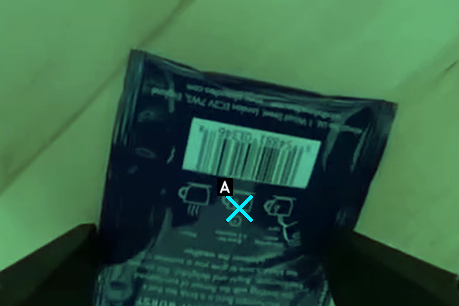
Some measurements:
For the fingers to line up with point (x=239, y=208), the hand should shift 0.5cm right.
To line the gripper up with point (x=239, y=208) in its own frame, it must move 1.5cm up.
